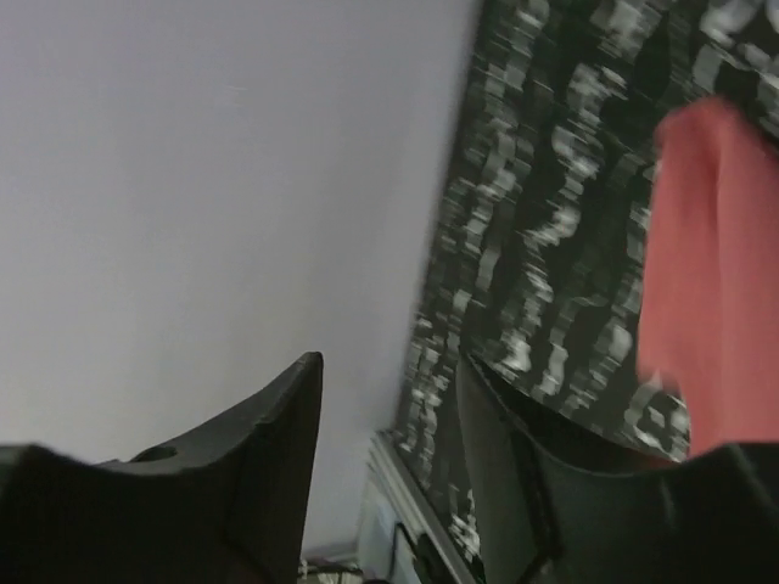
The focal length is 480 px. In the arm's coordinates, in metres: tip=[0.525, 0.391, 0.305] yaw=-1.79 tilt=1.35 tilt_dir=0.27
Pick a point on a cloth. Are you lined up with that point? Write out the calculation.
Cloth: at (710, 309)
Spot straight below the gripper: right of the picture
Error right in the picture ≈ -0.054 m
Error up in the picture ≈ 0.037 m
Picture right, in the arm's axes = (cos(yaw), sin(yaw)) = (cos(-1.79), sin(-1.79)) = (-0.217, -0.976)
Picture up, in the arm's axes = (-sin(yaw), cos(yaw)) = (0.976, -0.217)
Move = error right × picture right + error up × picture up = -0.054 × (-0.217, -0.976) + 0.037 × (0.976, -0.217) = (0.048, 0.045) m
Target = tip + move = (0.525, 0.391) + (0.048, 0.045) = (0.573, 0.436) m
Length of the move = √(0.048² + 0.045²) = 0.066 m
Lined up (within 0.02 m)? 0.066 ≥ 0.02, so no
